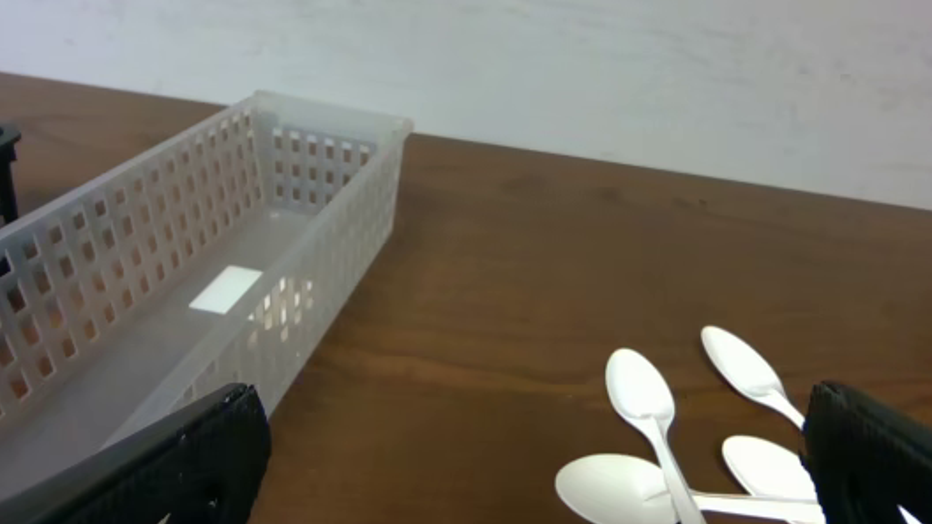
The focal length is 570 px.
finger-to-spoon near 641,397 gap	10.4 inches
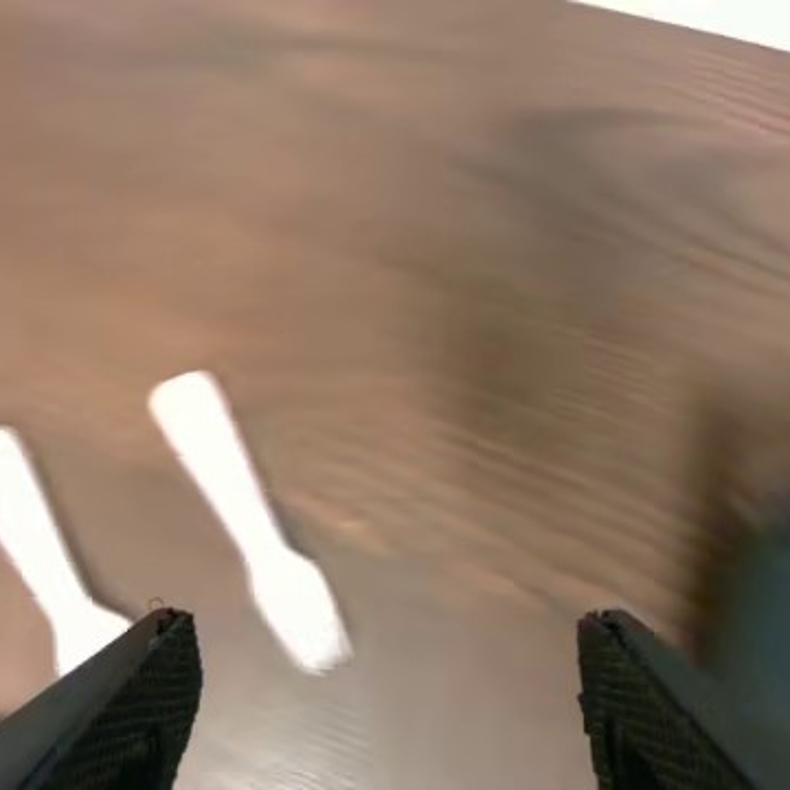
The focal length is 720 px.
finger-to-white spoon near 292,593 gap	10.1 inches
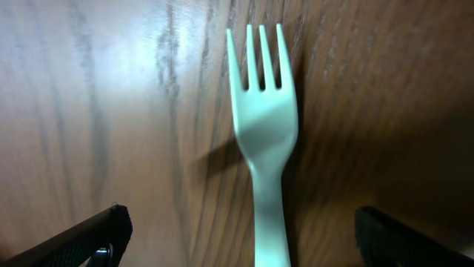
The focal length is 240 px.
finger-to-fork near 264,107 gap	1.8 inches
